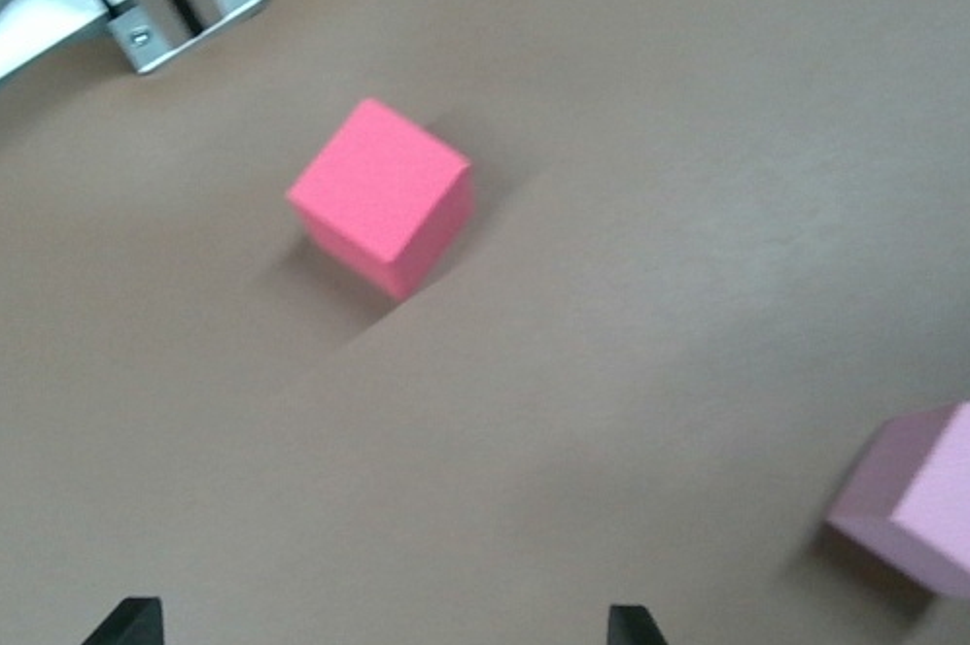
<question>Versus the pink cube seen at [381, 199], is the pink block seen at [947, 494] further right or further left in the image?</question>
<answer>right</answer>
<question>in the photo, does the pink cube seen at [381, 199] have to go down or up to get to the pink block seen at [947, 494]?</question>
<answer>down</answer>
